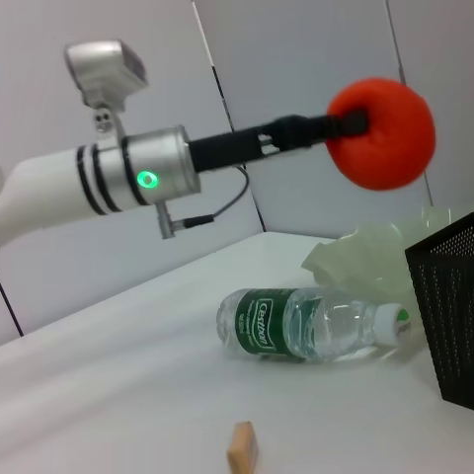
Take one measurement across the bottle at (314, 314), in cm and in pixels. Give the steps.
Physical span ≈ 6.0 cm
Opposite edges: (314, 287), (314, 359)
Apparent span = 359 − 287 = 72 px
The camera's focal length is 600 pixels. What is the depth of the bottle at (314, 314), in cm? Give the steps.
Distance from the camera = focal length × physical span ÷ apparent span = 600 × 6.0 ÷ 72 = 50.0 cm
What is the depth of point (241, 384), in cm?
51.6
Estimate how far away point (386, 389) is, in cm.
44.3
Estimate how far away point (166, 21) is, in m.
0.896
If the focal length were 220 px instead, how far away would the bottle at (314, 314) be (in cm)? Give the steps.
Distance from the camera = focal length × physical span ÷ apparent span = 220 × 6.0 ÷ 72 = 18.3 cm
